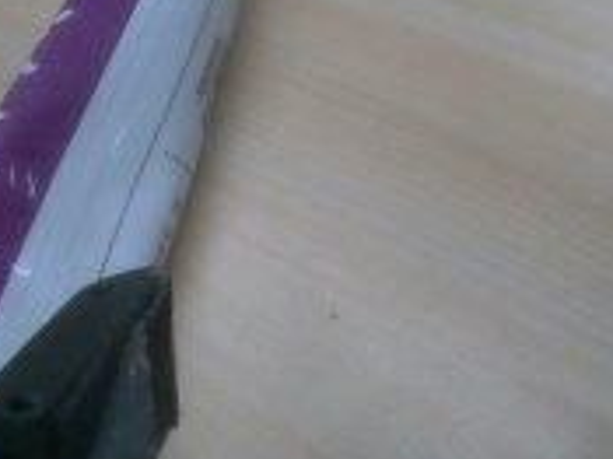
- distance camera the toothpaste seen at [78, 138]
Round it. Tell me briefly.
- It's 14 cm away.
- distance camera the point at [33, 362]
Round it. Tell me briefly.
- It's 7 cm away.
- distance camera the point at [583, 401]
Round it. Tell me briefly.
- It's 12 cm away.
